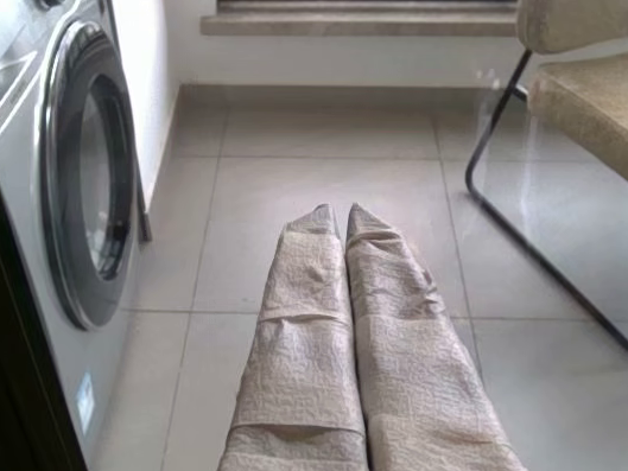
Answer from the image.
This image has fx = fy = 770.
**Which one's nearer, the point at (137, 83) or the point at (189, 90)? Tell me briefly.**
The point at (137, 83), it seems.

**Estimate the depth separation of the point at (595, 215) relative to the point at (93, 252). In cm, please. Answer in a sentence.**
I'd say 58 centimeters.

**What distance is the point at (126, 118) from the camera at? In cm, please. Answer in a sentence.**
The depth is 133 centimeters.

